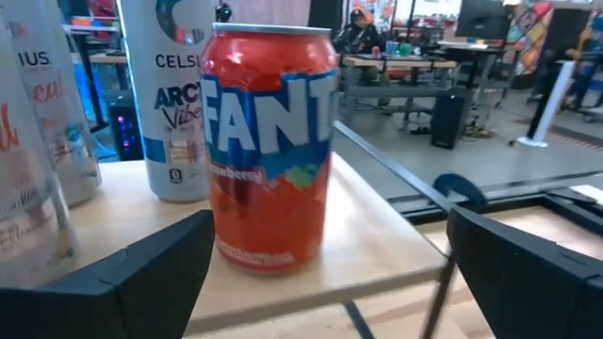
<question>How far off is the point at (507, 118) from whoever took this picture?</question>
<answer>Approx. 175 inches.</answer>
<question>Which one is less deep in the scene, the point at (66, 321) or the point at (244, 56)?</question>
<answer>The point at (66, 321).</answer>
<question>Is the point at (397, 94) nearer to the point the photo was taken from than the red Fanta can seen at (271, 145)? (yes/no)</question>
<answer>No.</answer>
<question>Measure the straight-line distance from the red Fanta can seen at (271, 145) to the point at (433, 276).</question>
<answer>Approx. 5 inches.</answer>
<question>What depth does the camera see the point at (316, 198) at?</question>
<answer>Approx. 6 inches.</answer>
<question>Could you estimate how far the point at (433, 276) is from the camera?</question>
<answer>Approx. 7 inches.</answer>
<question>distance from camera to the point at (225, 90)?</question>
<answer>Approx. 5 inches.</answer>
